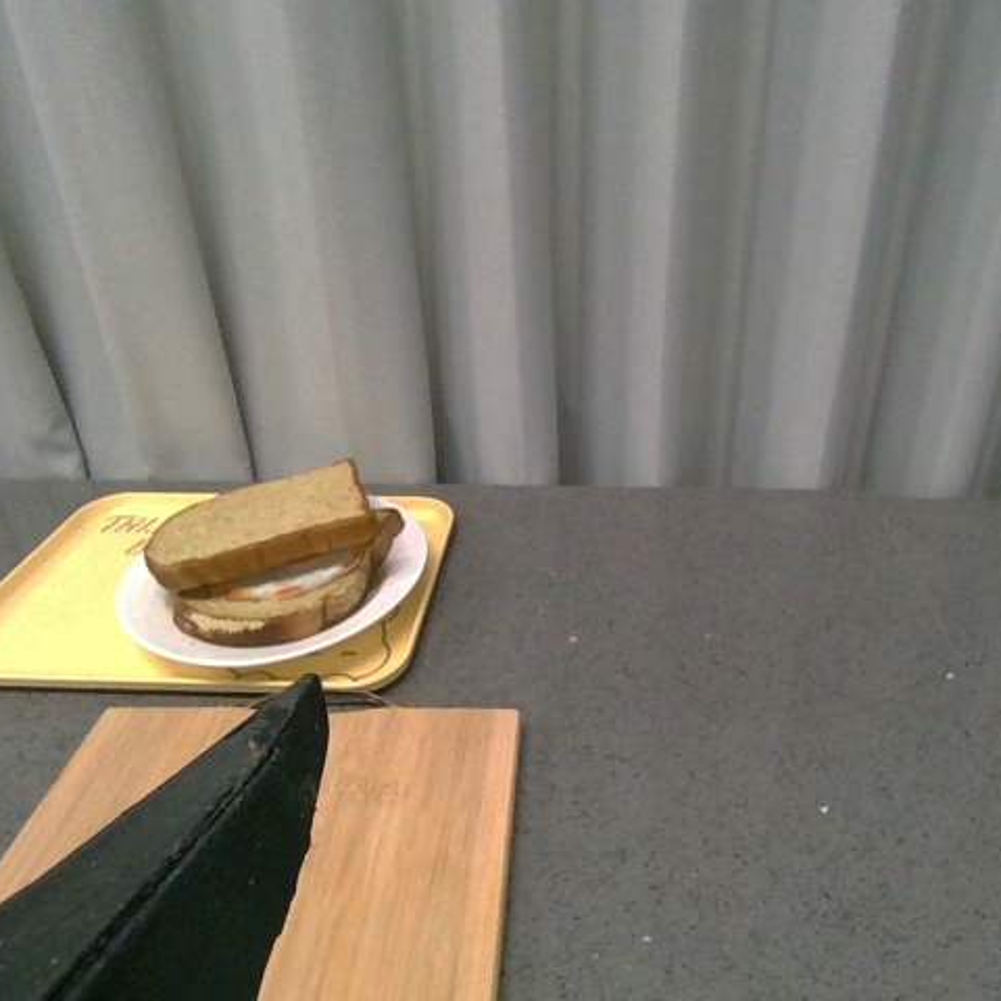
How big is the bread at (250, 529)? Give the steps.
Physical span ≈ 13.6 cm
Endpoints: (147, 558), (366, 498)
Apparent span = sqrt((366 - 147)^2 + (558 - 498)^2) = 227 px
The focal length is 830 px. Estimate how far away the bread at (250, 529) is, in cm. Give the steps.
Depth = focal length * physical span / apparent span = 830 * 13.6 / 227 = 49.7 cm
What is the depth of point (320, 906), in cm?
36.5
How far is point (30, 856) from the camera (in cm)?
39.3
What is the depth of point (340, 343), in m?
0.664
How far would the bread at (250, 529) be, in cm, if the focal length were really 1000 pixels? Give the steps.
Depth = focal length * physical span / apparent span = 1000 * 13.6 / 227 = 59.9 cm
